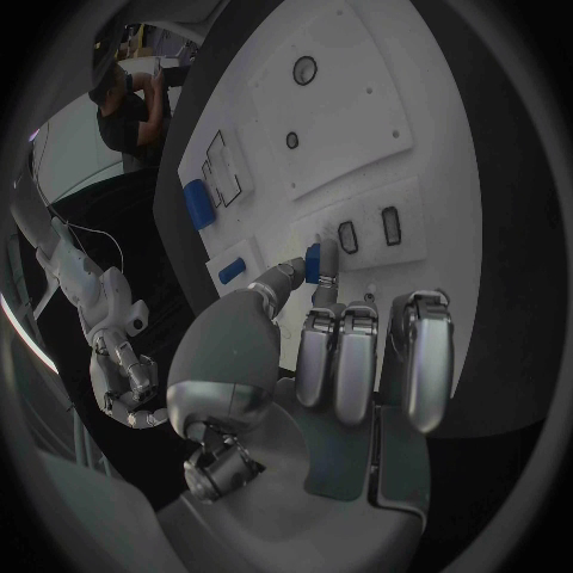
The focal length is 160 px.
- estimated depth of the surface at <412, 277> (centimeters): 12
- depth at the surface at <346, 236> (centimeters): 13
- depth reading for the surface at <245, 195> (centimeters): 18
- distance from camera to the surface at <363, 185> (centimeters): 11
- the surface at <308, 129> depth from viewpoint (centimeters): 11
